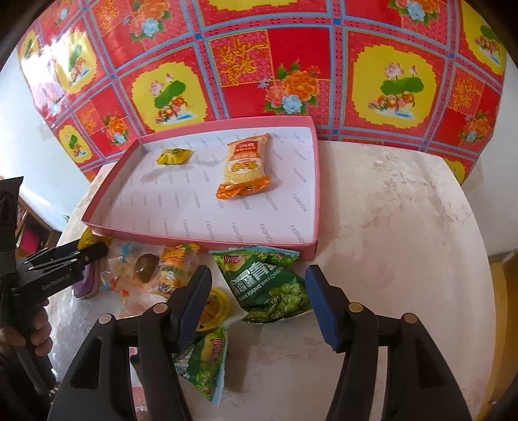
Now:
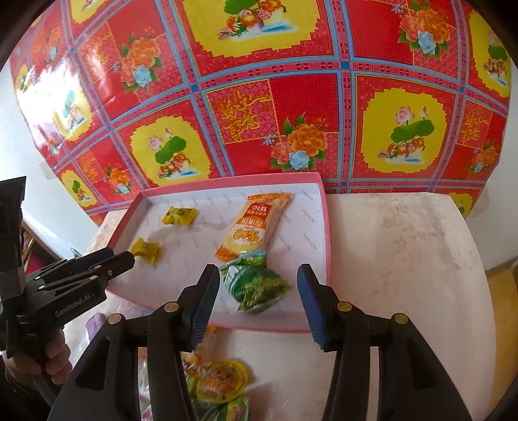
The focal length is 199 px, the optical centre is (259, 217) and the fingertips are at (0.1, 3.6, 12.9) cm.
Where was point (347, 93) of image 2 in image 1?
[339, 45]
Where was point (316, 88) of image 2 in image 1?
[309, 39]
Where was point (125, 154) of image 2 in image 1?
[125, 101]
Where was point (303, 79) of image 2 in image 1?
[298, 31]
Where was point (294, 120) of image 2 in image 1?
[288, 66]
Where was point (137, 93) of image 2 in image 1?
[143, 42]
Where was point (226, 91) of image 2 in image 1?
[227, 39]
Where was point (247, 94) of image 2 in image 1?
[246, 42]
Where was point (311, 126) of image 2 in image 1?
[304, 72]
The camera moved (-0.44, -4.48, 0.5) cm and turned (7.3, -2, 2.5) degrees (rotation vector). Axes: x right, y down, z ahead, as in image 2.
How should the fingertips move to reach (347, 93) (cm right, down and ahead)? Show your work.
In image 1: (339, 45)
Lens distortion: too large to triangulate
Depth by eye ≈ 14.9 cm
Right of the camera ≈ 8.4 cm
Down from the camera ≈ -11.9 cm
Offset = (right, down, depth) - fingertips = (8.4, -11.9, 14.9) - (0.1, 3.6, 12.9) = (8.3, -15.5, 2.0) cm
Would the fingertips close on that exact spot? no
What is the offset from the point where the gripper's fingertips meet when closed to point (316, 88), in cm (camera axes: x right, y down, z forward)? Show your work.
In image 1: (309, 39)
Lens distortion: too large to triangulate
Depth by eye ≈ 15.3 cm
Right of the camera ≈ 5.3 cm
Down from the camera ≈ -12.1 cm
Offset = (right, down, depth) - fingertips = (5.3, -12.1, 15.3) - (0.1, 3.6, 12.9) = (5.2, -15.7, 2.4) cm
Would the fingertips close on that exact spot? no
